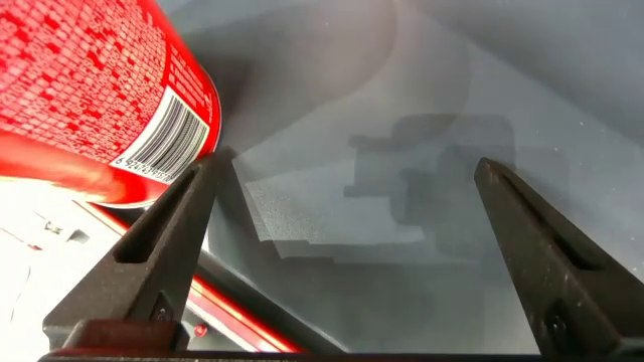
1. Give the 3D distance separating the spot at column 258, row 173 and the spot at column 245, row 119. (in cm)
approximately 2.3 cm
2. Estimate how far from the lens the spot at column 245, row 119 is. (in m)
approximately 0.134 m
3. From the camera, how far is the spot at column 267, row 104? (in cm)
approximately 13.6 cm
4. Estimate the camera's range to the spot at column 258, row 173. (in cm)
approximately 13.0 cm
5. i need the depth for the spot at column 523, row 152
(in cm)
approximately 13.8 cm
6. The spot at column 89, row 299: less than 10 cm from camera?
yes
